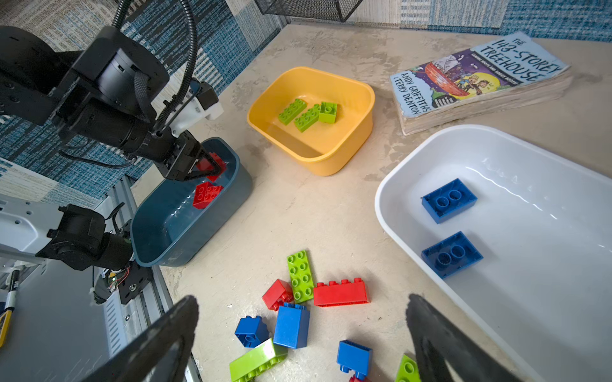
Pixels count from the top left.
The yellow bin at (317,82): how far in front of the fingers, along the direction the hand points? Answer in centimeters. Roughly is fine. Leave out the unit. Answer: 44
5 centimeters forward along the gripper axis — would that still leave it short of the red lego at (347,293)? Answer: Yep
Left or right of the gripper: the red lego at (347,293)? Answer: right
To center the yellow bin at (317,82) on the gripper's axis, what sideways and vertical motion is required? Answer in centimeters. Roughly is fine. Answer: 3 to the right, 7 up
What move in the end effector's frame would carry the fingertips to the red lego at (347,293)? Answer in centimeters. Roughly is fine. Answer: 5 to the right, 13 down, 12 forward
